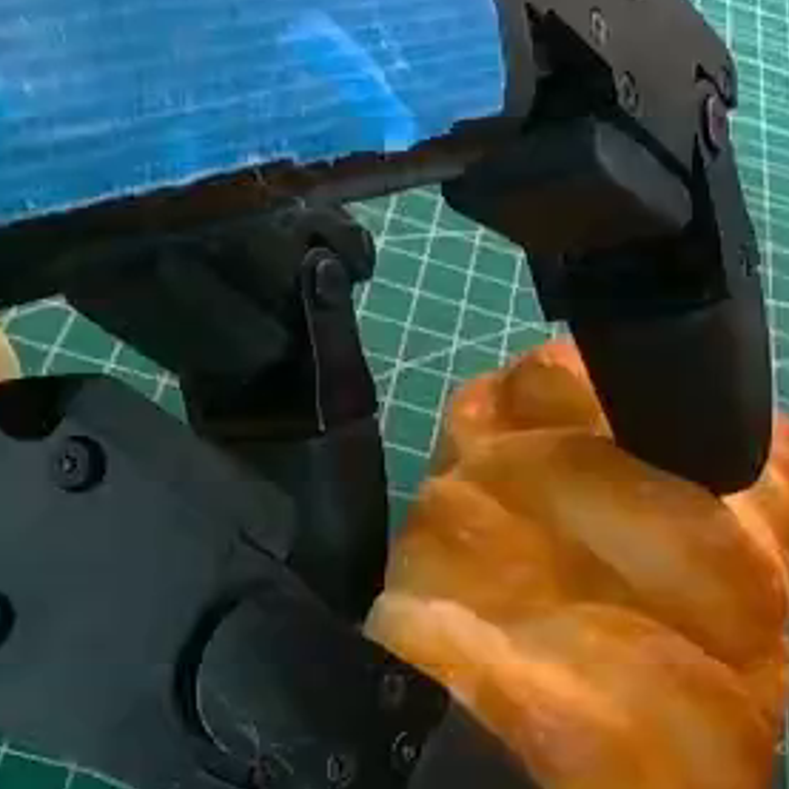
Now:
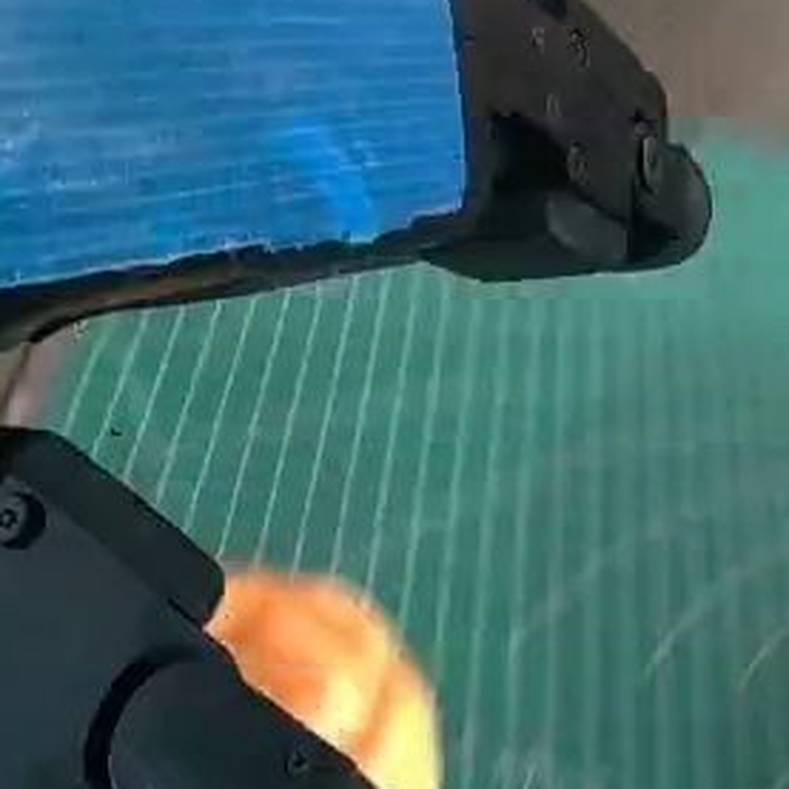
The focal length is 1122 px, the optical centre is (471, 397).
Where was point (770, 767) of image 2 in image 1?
hidden
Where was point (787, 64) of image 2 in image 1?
out of view
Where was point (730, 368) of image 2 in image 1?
hidden
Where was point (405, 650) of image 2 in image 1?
hidden
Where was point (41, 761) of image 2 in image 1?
on the gripper
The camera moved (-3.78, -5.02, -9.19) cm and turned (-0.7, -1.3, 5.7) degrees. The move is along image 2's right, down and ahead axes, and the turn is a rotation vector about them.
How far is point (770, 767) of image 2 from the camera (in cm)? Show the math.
Same point in image 1: hidden, so can't triangulate
Depth by eye ≈ 27.6 cm
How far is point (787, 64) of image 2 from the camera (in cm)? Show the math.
Same point in image 1: out of view, so can't triangulate
Depth by eye ≈ 166.9 cm
